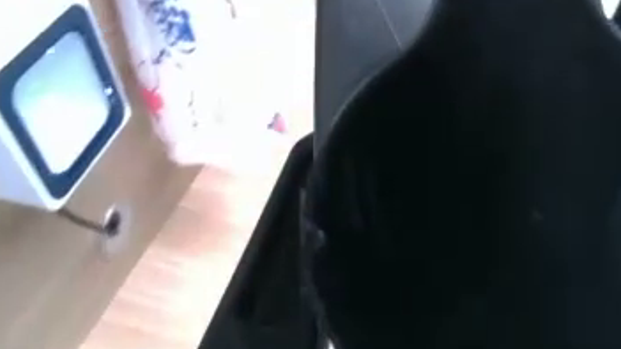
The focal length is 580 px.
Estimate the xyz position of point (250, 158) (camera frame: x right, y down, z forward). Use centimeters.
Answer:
(-5.8, -1.6, 59.0)

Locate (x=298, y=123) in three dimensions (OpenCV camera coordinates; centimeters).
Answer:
(-1.1, -5.3, 60.9)

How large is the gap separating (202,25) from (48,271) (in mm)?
241

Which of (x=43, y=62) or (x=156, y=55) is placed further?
(x=156, y=55)

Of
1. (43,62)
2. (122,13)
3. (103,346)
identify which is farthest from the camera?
(103,346)

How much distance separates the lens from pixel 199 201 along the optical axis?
73.5 cm

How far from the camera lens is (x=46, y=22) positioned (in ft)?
1.070

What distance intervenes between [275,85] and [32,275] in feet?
0.825

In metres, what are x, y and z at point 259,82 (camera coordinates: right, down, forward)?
(-0.043, -0.080, 0.515)

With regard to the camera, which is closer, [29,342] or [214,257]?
[29,342]

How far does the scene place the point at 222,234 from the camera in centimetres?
70.3

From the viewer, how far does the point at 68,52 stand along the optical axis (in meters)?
0.349

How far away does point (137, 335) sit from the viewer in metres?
0.595

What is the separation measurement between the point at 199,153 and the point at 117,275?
15.6cm

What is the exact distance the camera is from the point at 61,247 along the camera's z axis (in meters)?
0.513

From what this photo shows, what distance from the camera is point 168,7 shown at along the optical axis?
0.464m

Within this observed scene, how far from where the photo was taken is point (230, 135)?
0.564 m

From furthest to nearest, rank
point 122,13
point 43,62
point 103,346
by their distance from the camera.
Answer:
point 103,346
point 122,13
point 43,62

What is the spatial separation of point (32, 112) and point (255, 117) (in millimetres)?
232

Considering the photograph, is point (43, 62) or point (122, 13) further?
point (122, 13)

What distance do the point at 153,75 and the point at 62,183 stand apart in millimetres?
185

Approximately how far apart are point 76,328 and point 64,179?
26.9cm

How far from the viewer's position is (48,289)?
20.15 inches
